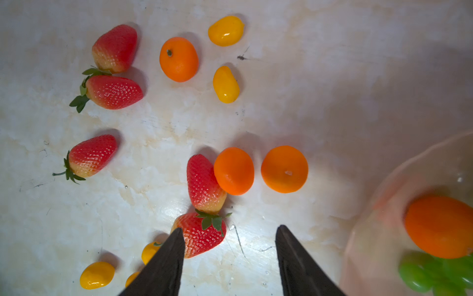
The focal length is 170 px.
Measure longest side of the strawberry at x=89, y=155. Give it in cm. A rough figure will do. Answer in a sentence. Along its longest axis, the strawberry at x=89, y=155 measures 8 centimetres.
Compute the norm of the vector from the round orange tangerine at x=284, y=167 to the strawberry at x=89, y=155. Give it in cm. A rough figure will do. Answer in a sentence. The direct distance between the round orange tangerine at x=284, y=167 and the strawberry at x=89, y=155 works out to 22 centimetres.
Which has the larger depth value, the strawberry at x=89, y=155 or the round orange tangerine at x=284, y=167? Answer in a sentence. Checking the strawberry at x=89, y=155 against the round orange tangerine at x=284, y=167, the farther from the camera turns out to be the strawberry.
